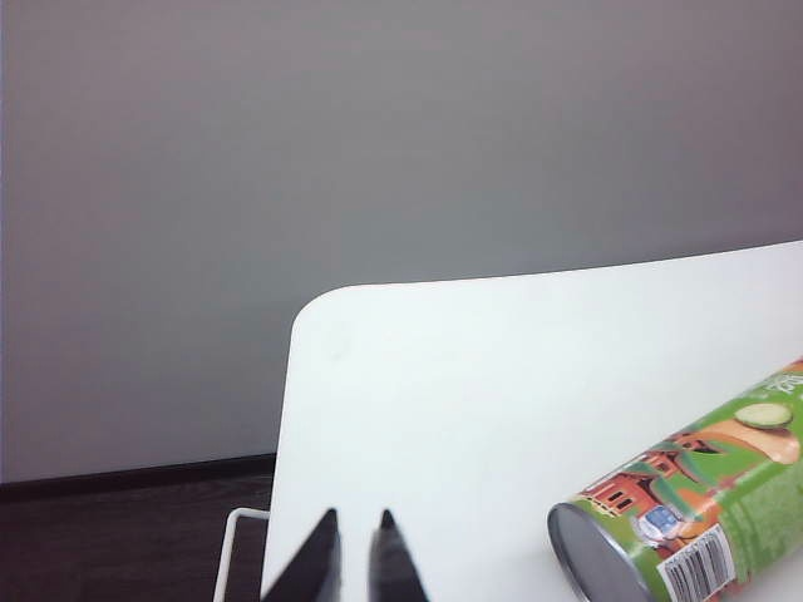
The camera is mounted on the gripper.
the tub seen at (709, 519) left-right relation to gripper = right
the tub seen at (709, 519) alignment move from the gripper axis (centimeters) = right: 12.5; down: 10.4
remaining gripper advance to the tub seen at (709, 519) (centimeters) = 9.2
